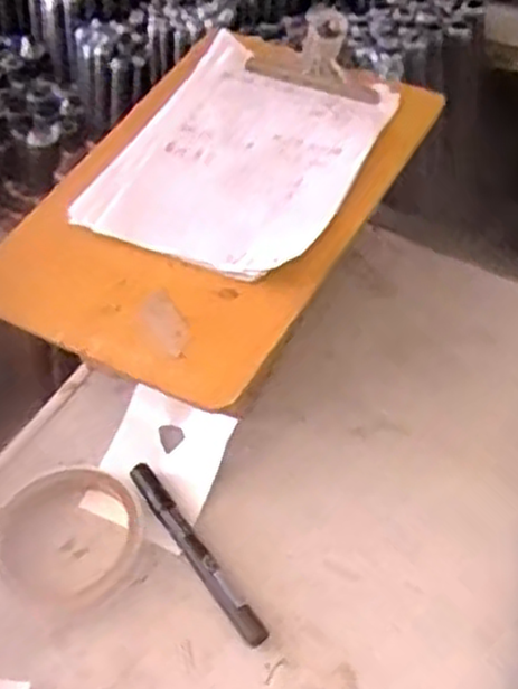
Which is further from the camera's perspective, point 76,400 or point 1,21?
point 1,21

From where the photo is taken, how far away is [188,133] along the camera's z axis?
572mm

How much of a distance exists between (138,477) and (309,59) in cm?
31.0

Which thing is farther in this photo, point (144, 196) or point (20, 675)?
point (144, 196)

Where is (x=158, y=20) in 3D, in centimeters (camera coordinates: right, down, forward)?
(-9.3, -30.4, 83.1)

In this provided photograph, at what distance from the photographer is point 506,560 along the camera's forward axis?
49.8cm

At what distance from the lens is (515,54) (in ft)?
2.624

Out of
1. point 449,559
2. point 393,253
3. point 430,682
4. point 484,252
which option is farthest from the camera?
point 484,252

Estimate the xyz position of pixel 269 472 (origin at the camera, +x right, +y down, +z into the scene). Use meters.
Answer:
(0.007, 0.083, 0.544)

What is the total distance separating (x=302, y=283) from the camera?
494 mm

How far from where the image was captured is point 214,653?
0.480 metres

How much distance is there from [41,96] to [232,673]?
0.654 metres

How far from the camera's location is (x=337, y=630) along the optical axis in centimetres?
48.3

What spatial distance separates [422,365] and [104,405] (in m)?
0.228

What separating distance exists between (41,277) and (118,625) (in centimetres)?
21.1

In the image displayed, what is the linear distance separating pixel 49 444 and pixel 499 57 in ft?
1.776

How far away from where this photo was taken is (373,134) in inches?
22.20

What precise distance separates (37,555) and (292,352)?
0.699ft

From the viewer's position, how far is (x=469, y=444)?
564mm

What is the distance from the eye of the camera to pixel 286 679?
470mm

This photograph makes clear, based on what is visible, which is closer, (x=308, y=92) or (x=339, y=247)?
(x=339, y=247)

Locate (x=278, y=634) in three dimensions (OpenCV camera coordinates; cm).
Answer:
(1.1, 16.9, 48.4)

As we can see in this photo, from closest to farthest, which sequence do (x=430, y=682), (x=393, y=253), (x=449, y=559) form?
(x=430, y=682)
(x=449, y=559)
(x=393, y=253)
